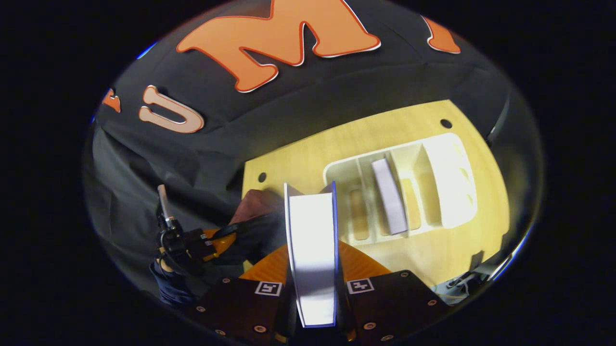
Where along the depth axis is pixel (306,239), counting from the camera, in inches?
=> Maybe 4.2 inches.
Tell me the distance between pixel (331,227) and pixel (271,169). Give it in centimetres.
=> The distance is about 61.6 centimetres.
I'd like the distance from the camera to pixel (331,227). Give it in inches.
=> Somewhere near 4.2 inches.
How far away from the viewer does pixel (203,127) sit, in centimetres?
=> Looks like 42.4 centimetres.
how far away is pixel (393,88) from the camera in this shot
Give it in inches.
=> Pixel (393,88) sits about 12.8 inches away.
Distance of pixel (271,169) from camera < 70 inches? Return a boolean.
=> true
